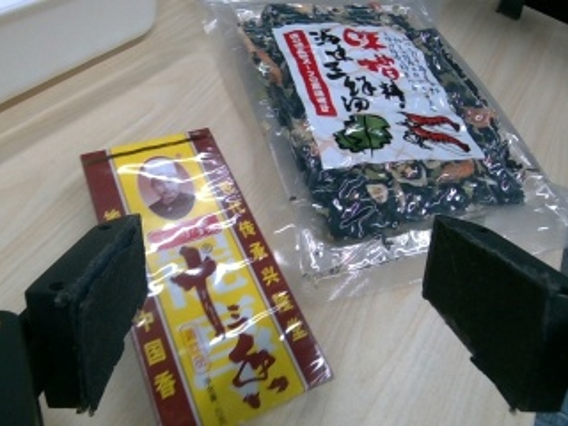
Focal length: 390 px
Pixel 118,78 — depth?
Pixel 118,78 sits about 0.215 metres away.

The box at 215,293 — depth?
The box at 215,293 sits about 0.138 metres away.

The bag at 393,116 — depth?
The bag at 393,116 sits about 0.225 metres away.

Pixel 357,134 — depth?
Pixel 357,134 sits about 0.211 metres away.

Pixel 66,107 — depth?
Pixel 66,107 sits about 0.196 metres away.

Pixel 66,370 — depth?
Pixel 66,370 sits about 0.062 metres away.

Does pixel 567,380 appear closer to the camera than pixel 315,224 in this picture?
yes

